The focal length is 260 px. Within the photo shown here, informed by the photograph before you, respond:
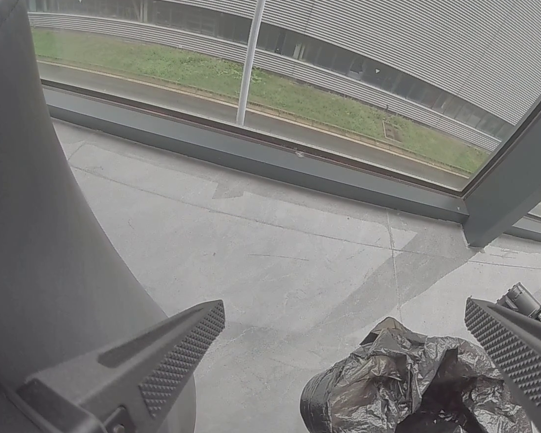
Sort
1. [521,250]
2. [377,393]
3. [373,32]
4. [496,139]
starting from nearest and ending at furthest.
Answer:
[377,393]
[373,32]
[496,139]
[521,250]

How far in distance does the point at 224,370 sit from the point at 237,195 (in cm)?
34.4

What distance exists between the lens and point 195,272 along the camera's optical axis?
0.469m

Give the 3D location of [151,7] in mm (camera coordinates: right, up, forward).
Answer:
(-280, 413, 425)

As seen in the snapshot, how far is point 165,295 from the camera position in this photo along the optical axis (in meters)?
0.436

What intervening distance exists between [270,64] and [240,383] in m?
0.581

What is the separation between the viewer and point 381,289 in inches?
19.38

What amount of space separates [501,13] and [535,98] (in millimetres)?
253

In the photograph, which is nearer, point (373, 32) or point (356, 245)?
point (373, 32)

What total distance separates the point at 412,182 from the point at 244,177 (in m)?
0.452

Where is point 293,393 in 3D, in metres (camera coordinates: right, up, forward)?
(0.022, -0.281, 0.372)

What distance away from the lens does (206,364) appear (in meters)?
0.387

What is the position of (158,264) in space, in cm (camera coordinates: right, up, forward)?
(-20.2, -8.8, 46.4)

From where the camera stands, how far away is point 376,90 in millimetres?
470

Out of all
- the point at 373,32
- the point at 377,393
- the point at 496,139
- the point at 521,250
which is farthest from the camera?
the point at 521,250

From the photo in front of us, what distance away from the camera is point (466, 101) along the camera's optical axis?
0.424 meters

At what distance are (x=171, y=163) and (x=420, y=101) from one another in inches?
23.31

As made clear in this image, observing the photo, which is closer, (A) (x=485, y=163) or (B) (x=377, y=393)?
(B) (x=377, y=393)

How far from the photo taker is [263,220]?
0.551 meters

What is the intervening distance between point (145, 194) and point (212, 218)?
0.509 ft

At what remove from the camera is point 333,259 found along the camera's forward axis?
1.705 feet

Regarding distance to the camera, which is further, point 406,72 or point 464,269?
point 464,269

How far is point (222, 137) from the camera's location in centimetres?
60.7
